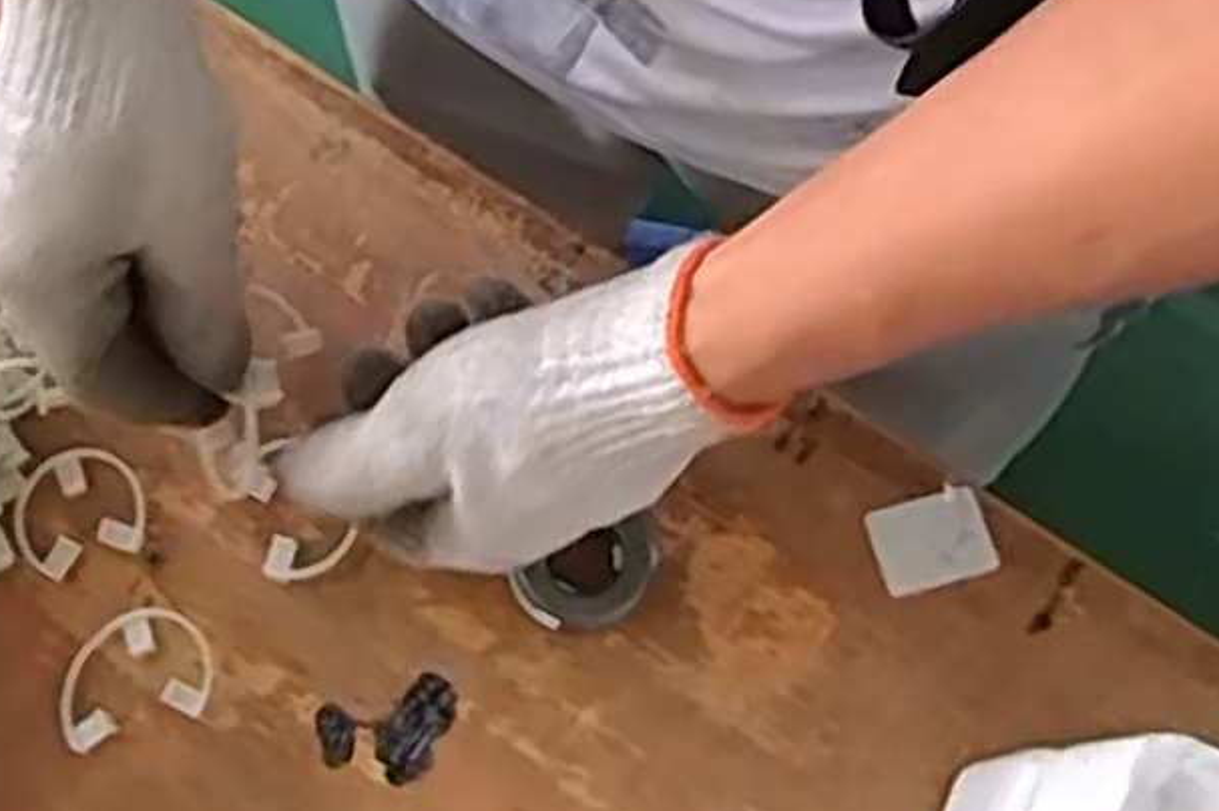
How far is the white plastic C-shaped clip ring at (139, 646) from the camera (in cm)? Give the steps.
Opposite edges: (57, 702), (213, 652)
Physical span ≈ 5.3 cm
Span in the image = √((213 - 57)² + (702 - 652)²) = 164 px
Focal length ≈ 1450 px
Distance = focal length × physical span / span in the image = 1450 × 5.3 / 164 = 46.9 cm
